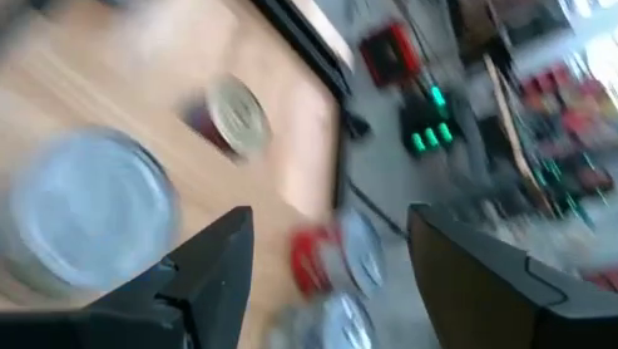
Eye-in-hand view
| depth reading for the spot at pixel (586, 187) | 3.24 meters. |
| depth reading for the spot at pixel (588, 114) | 3.62 meters. |
| depth reading for the spot at pixel (433, 62) | 3.77 meters. |
| depth reading for the spot at pixel (15, 67) | 0.25 meters. |
| depth reading for the spot at pixel (331, 5) | 2.91 meters. |
